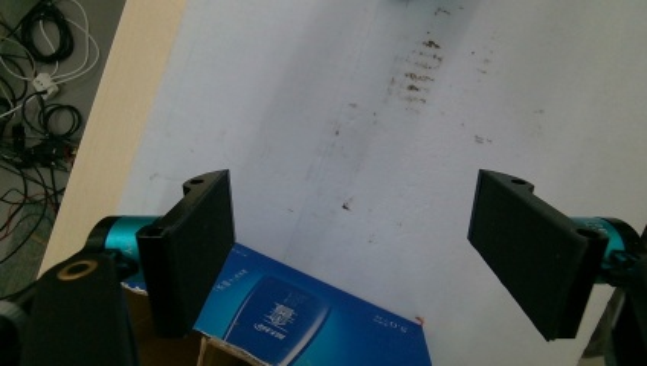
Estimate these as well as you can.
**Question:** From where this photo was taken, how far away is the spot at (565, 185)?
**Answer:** 30.6 cm

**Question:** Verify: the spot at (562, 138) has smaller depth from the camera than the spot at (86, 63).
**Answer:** Yes

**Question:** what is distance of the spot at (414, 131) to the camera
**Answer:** 32.6 cm

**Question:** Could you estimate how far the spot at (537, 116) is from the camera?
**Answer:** 30.9 cm

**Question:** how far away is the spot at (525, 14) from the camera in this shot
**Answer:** 30.8 cm

